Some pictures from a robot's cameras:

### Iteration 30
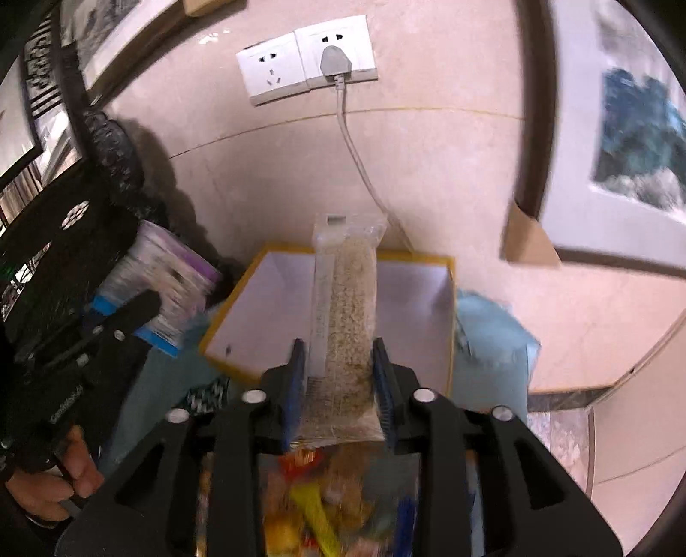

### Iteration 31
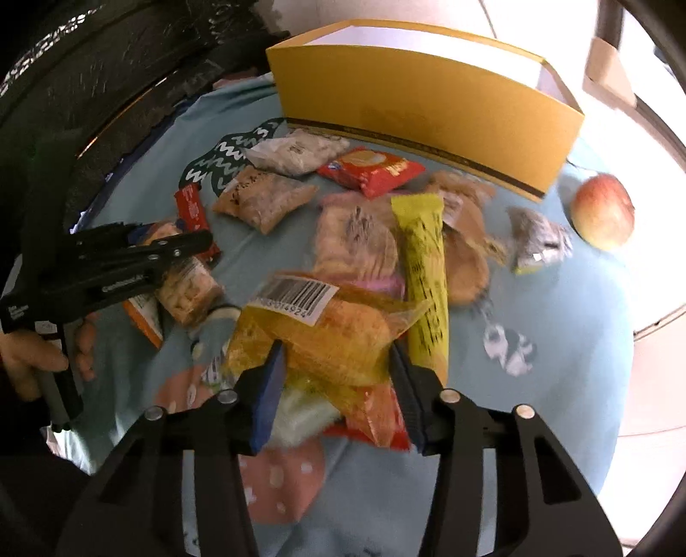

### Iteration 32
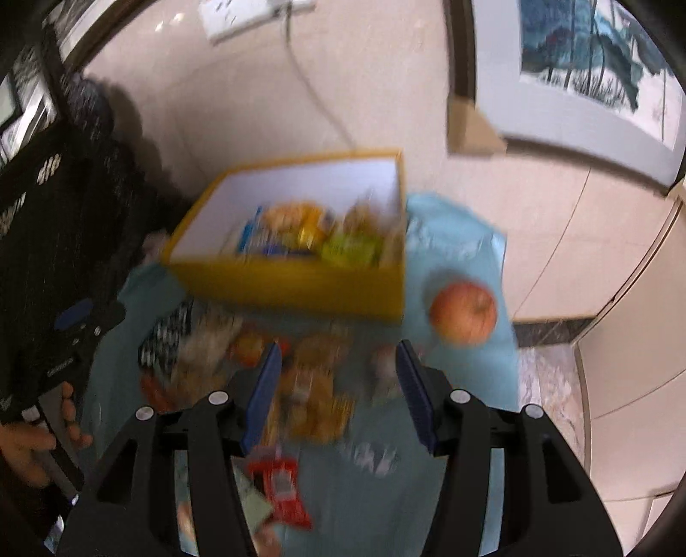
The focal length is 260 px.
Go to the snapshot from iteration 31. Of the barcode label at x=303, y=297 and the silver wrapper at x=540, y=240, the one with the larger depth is the silver wrapper.
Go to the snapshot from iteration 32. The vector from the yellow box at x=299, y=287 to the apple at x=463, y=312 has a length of 176 mm.
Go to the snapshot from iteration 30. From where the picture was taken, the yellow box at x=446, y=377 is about 250 mm away.
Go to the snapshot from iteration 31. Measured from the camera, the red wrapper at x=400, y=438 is 130 mm away.
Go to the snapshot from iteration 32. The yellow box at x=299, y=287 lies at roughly 287 mm from the camera.
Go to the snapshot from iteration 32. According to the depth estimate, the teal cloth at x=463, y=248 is 376 mm from the camera.
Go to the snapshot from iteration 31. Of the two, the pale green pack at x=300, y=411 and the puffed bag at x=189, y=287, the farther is the puffed bag.
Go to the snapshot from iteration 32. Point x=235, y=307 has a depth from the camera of 370 mm.
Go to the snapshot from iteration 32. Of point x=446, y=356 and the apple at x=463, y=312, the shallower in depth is the apple at x=463, y=312.
